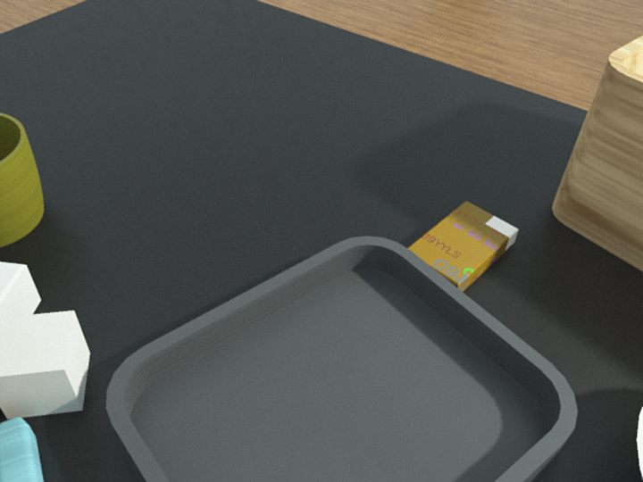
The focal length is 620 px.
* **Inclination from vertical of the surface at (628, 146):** 0 degrees
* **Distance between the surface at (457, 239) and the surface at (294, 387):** 12.2cm
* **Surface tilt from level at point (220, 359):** 0 degrees
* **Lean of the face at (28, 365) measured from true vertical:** 90 degrees
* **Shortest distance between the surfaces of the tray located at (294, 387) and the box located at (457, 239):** 0.5cm
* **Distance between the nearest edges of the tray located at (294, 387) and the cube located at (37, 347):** 1.5cm
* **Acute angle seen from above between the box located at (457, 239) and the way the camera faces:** 41 degrees
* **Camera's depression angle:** 44 degrees
